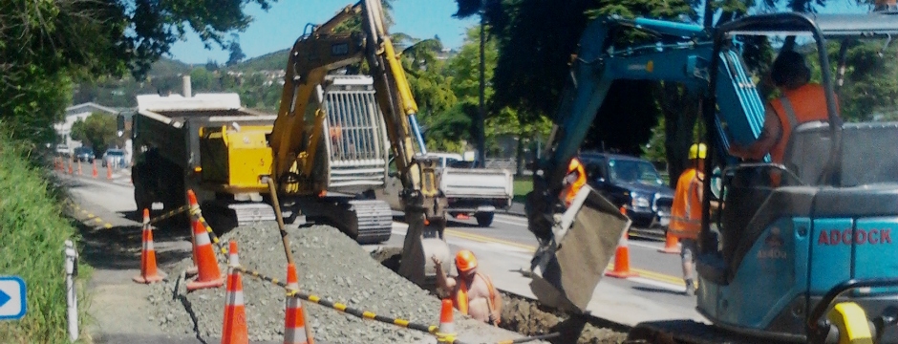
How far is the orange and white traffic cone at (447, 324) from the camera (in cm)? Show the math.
Edges: (446, 298), (446, 343)
Actual size ≈ 25.7 cm
Size in the image = 343 - 298 = 45 px
Focal length ≈ 1100 px
Depth = focal length · actual size / size in the image = 1100 · 25.7 / 45 = 628.2 cm
